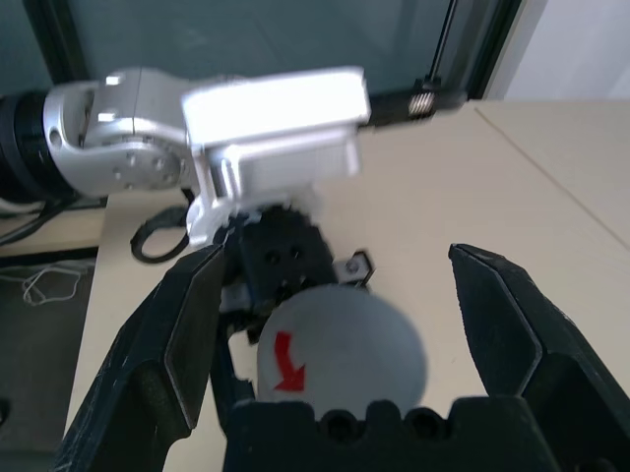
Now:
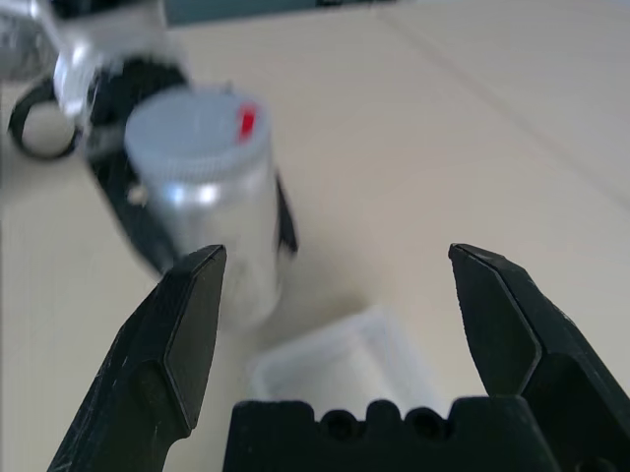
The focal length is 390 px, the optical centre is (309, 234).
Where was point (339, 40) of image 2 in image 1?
[434, 134]
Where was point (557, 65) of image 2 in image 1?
out of view
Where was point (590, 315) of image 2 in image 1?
out of view
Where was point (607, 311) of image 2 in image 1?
out of view
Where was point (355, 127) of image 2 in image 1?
[446, 232]
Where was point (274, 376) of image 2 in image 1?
out of view
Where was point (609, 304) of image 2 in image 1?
out of view
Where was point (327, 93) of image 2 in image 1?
[418, 190]
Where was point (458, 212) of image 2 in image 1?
hidden
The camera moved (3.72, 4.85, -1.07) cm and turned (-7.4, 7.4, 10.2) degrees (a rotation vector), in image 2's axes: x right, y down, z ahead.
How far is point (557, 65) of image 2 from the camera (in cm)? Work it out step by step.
Match in image 1: out of view, so can't triangulate
Estimated depth ≈ 64.2 cm
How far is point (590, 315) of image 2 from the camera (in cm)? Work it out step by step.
Match in image 1: out of view, so can't triangulate
Estimated depth ≈ 32.6 cm
